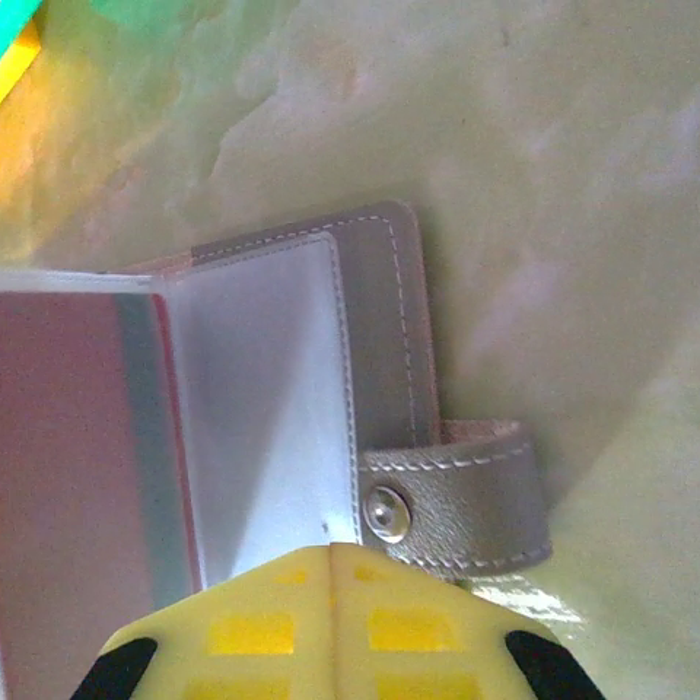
**Question:** please estimate depth for the strap
Answer in a sentence.
**Answer:** From where the picture was taken, the strap is about 4 inches away.

**Question:** Does the strap surpass 3 inches in width? Write 1 for yes and 0 for no.
**Answer:** 0

